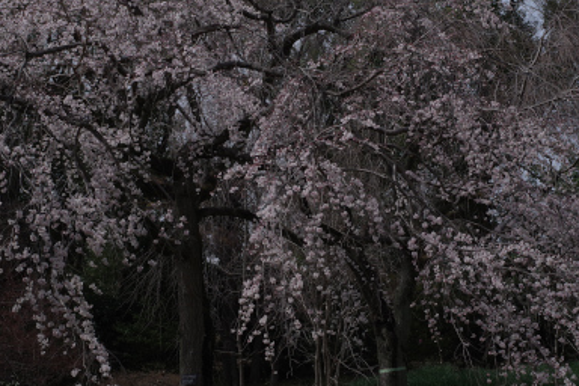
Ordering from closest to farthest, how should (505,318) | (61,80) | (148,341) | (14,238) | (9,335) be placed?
1. (14,238)
2. (505,318)
3. (61,80)
4. (9,335)
5. (148,341)

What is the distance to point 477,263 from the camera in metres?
7.24

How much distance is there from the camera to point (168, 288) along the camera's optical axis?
56.7ft

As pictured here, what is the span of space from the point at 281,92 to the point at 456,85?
2568 mm

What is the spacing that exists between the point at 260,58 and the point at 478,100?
295cm

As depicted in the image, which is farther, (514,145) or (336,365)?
(336,365)

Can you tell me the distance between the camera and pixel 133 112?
9.32 meters

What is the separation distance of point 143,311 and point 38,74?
11.3 metres

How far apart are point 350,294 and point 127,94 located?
635cm

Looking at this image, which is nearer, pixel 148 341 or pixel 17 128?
pixel 17 128

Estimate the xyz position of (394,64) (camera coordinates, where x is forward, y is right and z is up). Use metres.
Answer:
(8.52, 1.14, 1.40)

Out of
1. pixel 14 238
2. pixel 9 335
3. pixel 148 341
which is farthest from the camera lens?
pixel 148 341

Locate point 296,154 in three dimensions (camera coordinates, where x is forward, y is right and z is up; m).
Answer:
(7.19, 0.06, 0.35)

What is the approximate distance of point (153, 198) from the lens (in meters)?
10.2

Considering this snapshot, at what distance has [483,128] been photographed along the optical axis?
959cm

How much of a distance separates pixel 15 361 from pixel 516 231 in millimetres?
10015

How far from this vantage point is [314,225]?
713cm

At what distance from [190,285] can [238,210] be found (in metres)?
1.10

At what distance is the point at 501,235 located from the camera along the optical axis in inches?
299

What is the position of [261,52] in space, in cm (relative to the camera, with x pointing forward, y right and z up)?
(1024, -36, 182)

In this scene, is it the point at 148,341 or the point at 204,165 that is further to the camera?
the point at 148,341

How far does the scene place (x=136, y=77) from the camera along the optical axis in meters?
8.34

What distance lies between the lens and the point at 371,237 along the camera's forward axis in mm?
9336
